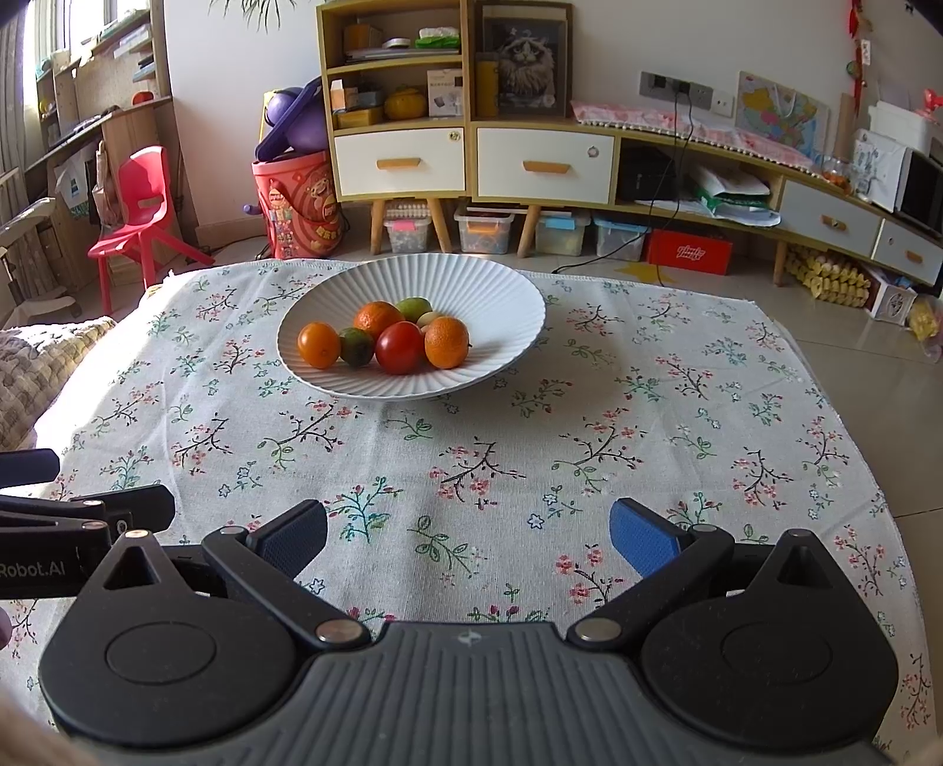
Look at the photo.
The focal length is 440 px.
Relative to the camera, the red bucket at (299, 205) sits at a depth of 114 cm.
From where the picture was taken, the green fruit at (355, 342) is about 30 cm away.
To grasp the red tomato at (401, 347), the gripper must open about 3 cm.
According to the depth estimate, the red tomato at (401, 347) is 30 cm from the camera.
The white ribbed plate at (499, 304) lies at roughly 36 cm from the camera.
